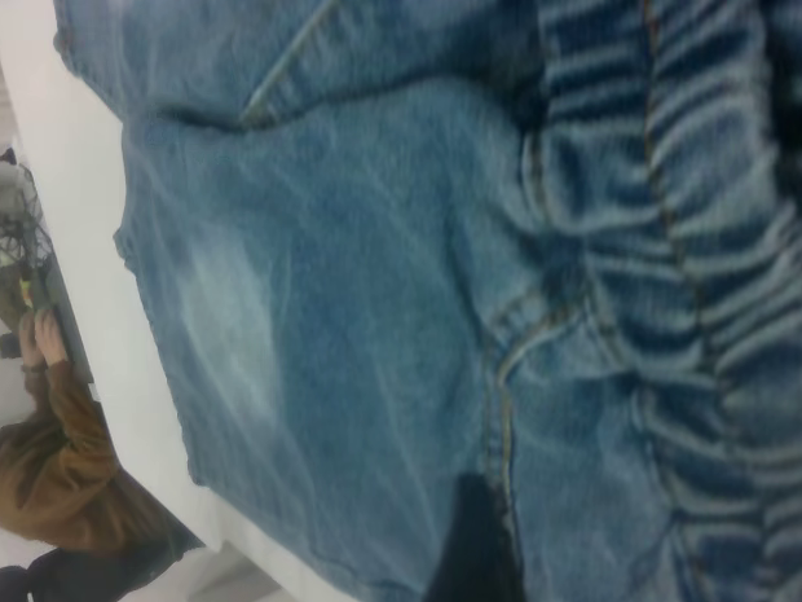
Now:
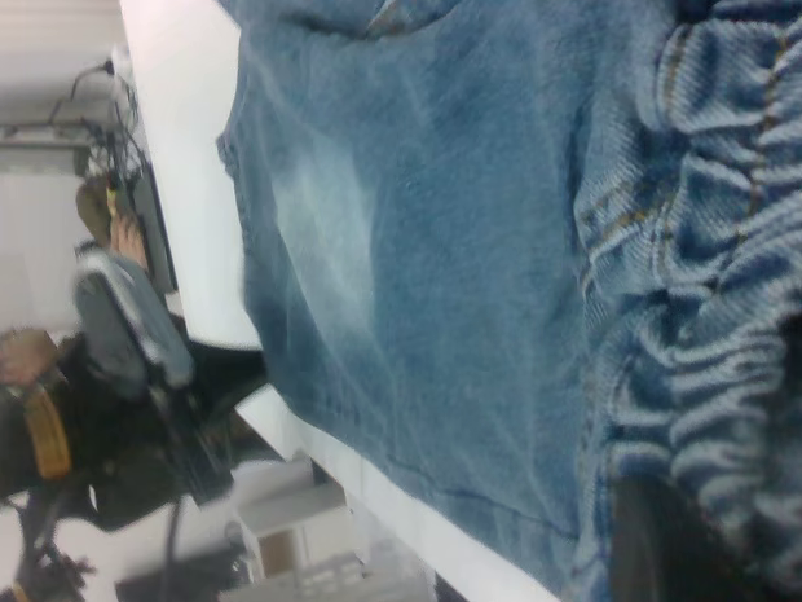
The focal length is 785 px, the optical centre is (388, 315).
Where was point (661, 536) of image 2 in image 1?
on the gripper
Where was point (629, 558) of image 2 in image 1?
on the gripper
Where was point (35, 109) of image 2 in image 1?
out of view
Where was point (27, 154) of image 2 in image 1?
out of view
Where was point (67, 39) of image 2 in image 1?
out of view
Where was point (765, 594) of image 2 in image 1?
on the gripper
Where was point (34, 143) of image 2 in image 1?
out of view
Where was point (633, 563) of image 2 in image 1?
on the gripper
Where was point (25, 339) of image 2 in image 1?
out of view
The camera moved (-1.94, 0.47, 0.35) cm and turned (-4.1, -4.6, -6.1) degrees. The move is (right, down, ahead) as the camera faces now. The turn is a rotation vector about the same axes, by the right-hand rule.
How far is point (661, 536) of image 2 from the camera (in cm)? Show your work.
Match in image 1: it moves with the camera, so can't triangulate
Estimated depth ~ 10.1 cm
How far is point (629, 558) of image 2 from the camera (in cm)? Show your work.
Match in image 1: it moves with the camera, so can't triangulate
Estimated depth ~ 9.8 cm
